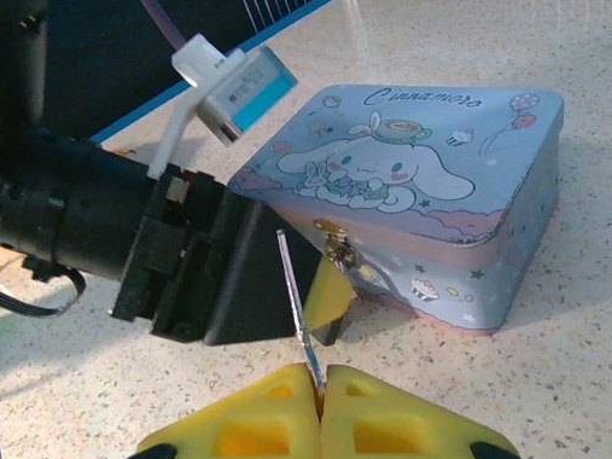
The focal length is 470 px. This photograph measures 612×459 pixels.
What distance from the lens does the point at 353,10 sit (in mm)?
697

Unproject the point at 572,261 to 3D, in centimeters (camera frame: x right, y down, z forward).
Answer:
(15.3, 1.8, 26.7)

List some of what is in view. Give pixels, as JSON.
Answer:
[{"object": "key", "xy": [295, 302]}]

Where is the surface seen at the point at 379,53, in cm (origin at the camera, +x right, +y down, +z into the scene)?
(8.8, -20.9, 55.5)

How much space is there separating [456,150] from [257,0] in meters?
0.64

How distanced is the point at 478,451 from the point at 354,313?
23.3 cm

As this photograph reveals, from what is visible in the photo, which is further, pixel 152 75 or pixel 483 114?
pixel 152 75

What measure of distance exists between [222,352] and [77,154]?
0.16 meters

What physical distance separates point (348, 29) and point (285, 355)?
50.6 centimetres

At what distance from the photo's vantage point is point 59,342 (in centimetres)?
36.5

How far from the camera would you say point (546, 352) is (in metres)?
0.24

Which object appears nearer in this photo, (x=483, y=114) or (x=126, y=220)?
(x=126, y=220)

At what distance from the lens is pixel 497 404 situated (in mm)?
226

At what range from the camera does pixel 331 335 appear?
276mm

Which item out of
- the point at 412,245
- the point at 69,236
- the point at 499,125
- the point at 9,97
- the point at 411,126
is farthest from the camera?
the point at 411,126

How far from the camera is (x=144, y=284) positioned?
0.18 metres

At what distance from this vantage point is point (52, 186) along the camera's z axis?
19.2cm

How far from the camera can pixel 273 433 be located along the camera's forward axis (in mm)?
73
